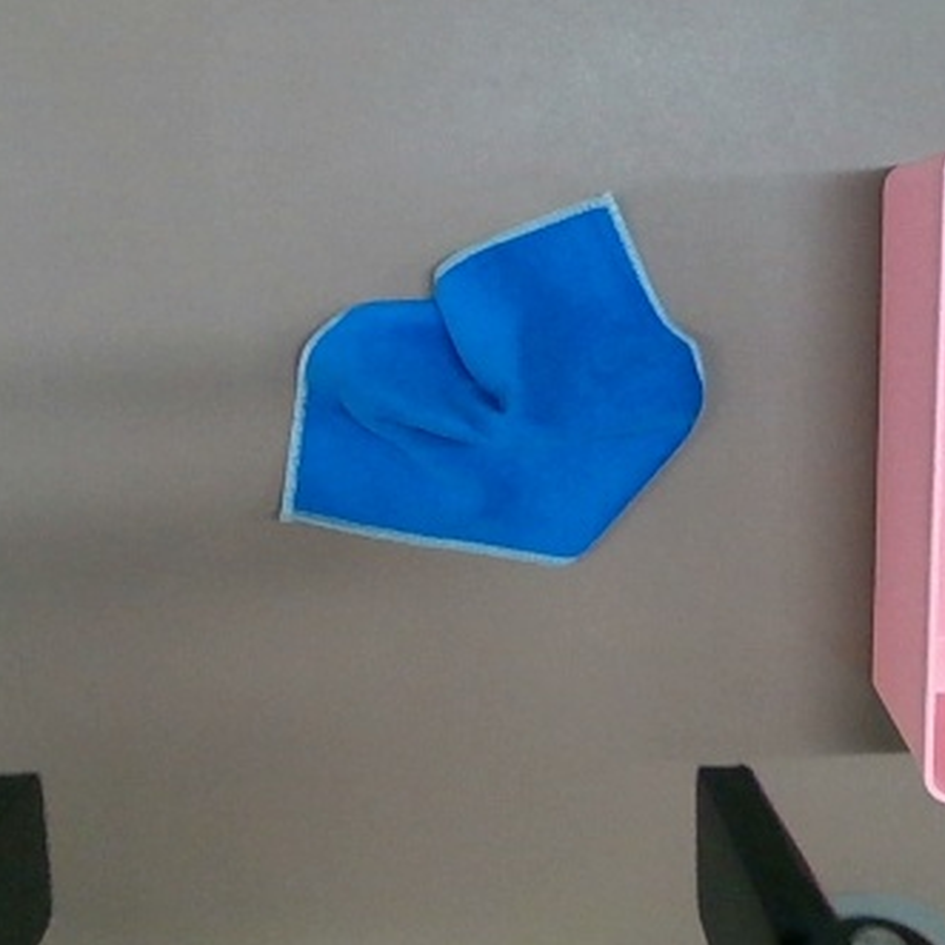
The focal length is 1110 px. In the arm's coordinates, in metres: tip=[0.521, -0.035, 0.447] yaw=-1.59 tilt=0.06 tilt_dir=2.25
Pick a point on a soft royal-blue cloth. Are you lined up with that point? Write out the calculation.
Soft royal-blue cloth: at (489, 415)
Going straight down, the gripper lands at: (460, 368)
Offset right in the image ≈ 0.015 m
Offset up in the image ≈ -0.023 m
Image right, in the arm's axes = (cos(yaw), sin(yaw)) = (cos(-1.59), sin(-1.59)) = (-0.019, -1.000)
Image up, in the arm's axes = (-sin(yaw), cos(yaw)) = (1.000, -0.019)
Move = offset right * image right + offset up * image up = 0.015 * (-0.019, -1.000) + (-0.023) * (1.000, -0.019) = (-0.023, -0.015) m
Goal = tip + move = (0.521, -0.035) + (-0.023, -0.015) = (0.498, -0.050) m
Distance to move = sqrt((-0.023)^2 + (-0.015)^2) = 0.027 m
Lined up (within 0.02 m)? 0.027 >= 0.02, so no
